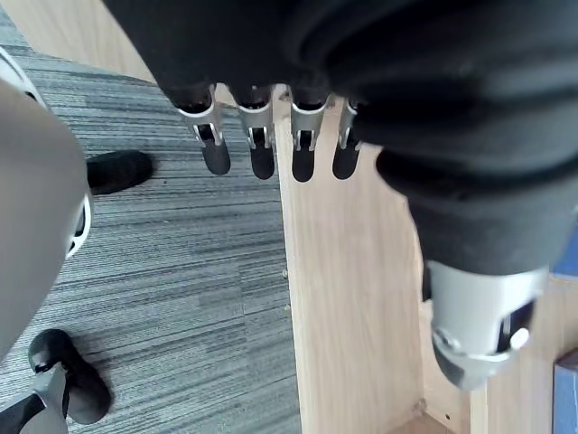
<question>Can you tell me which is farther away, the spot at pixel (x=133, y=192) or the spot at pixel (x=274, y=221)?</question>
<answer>the spot at pixel (x=274, y=221)</answer>
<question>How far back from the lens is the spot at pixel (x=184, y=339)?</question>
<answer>~569 mm</answer>
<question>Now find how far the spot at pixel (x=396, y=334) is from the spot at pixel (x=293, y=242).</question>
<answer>~384 mm</answer>
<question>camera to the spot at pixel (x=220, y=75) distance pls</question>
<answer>~65 mm</answer>
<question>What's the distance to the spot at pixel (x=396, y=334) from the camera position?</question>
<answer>~725 mm</answer>
